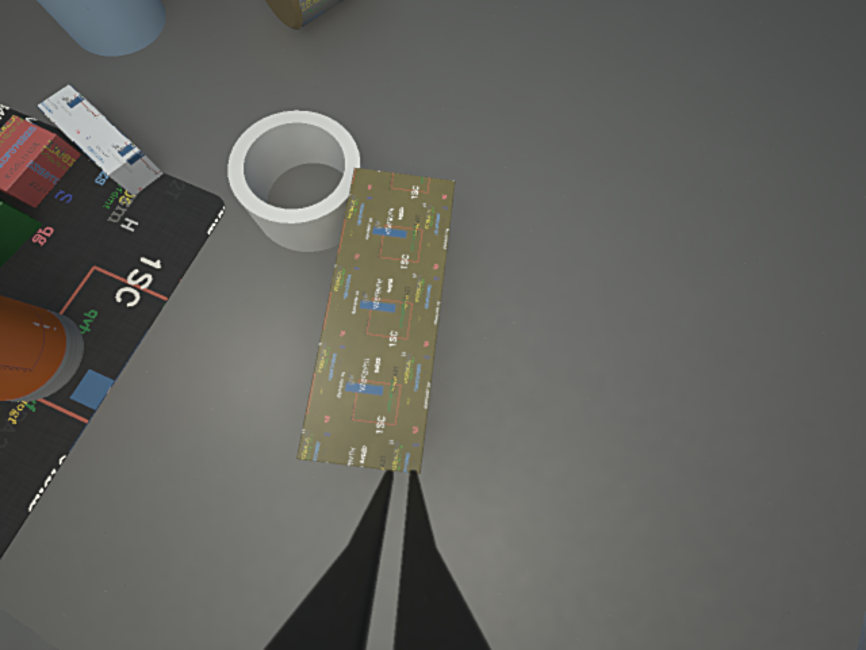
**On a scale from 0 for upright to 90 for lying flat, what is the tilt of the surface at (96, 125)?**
Around 90 deg.

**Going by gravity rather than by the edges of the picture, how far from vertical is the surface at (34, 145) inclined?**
Around 89 deg.

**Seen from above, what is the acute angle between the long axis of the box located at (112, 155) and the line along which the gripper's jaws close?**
Around 42 deg.

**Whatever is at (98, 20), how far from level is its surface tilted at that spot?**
Around 88 deg.

